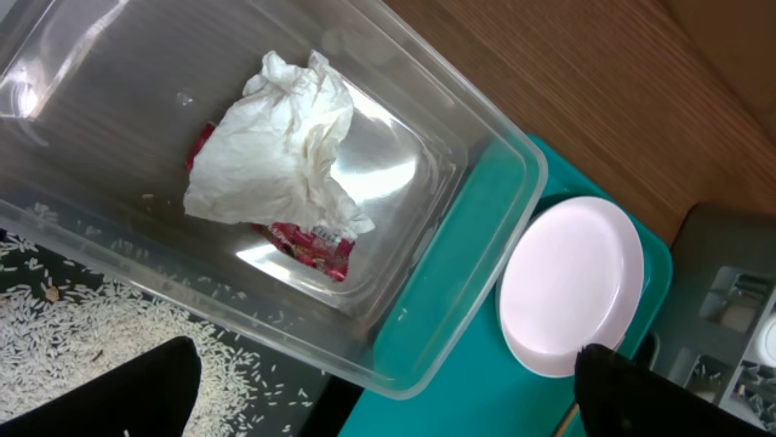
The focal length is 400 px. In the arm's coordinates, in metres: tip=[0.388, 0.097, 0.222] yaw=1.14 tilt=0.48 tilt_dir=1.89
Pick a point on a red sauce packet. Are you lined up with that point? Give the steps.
Red sauce packet: pixel (317, 248)
Spot straight below the gripper: (292, 233)
Error right in the picture ≈ 0.017 m
Error up in the picture ≈ -0.011 m
Picture right, in the arm's axes = (cos(yaw), sin(yaw)) = (cos(1.14), sin(1.14)) = (0.418, 0.909)
Picture up, in the arm's axes = (-sin(yaw), cos(yaw)) = (-0.909, 0.418)
Move = error right × picture right + error up × picture up = 0.017 × (0.418, 0.909) + (-0.011) × (-0.909, 0.418) = (0.017, 0.011) m
New position = tip + move = (0.388, 0.097) + (0.017, 0.011) = (0.405, 0.108) m
Length of the move = √(0.017² + 0.011²) = 0.02025 m
Lined up (within 0.02 m)? 0.02025 ≥ 0.02, so no
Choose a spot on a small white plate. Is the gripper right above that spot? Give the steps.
Small white plate: pixel (570, 285)
Spot straight below the gripper: (292, 233)
Error right in the picture ≈ 0.291 m
Error up in the picture ≈ -0.078 m
Picture right, in the arm's axes = (cos(yaw), sin(yaw)) = (cos(1.14), sin(1.14)) = (0.418, 0.909)
Picture up, in the arm's axes = (-sin(yaw), cos(yaw)) = (-0.909, 0.418)
Move = error right × picture right + error up × picture up = 0.291 × (0.418, 0.909) + (-0.078) × (-0.909, 0.418) = (0.193, 0.232) m
New position = tip + move = (0.388, 0.097) + (0.193, 0.232) = (0.581, 0.329) m
Length of the move = √(0.193² + 0.232²) = 0.302 m
Lined up (within 0.02 m)? 0.302 ≥ 0.02, so no
